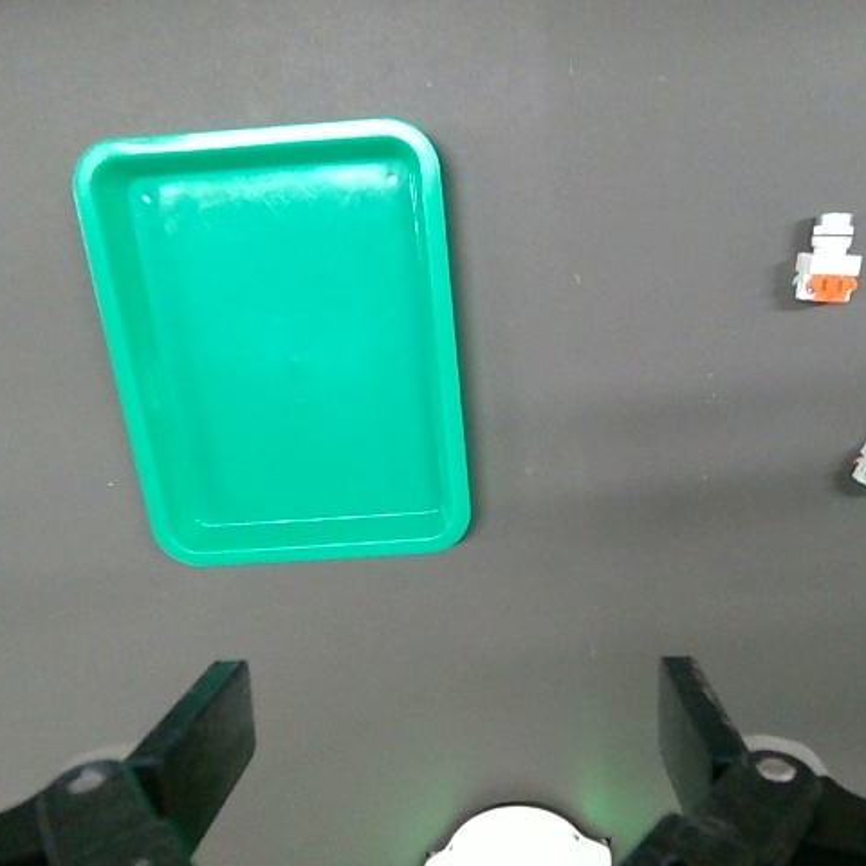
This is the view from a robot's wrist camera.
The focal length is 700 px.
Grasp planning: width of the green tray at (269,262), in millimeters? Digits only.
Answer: 261
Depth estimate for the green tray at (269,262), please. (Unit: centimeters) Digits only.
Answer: 53.6
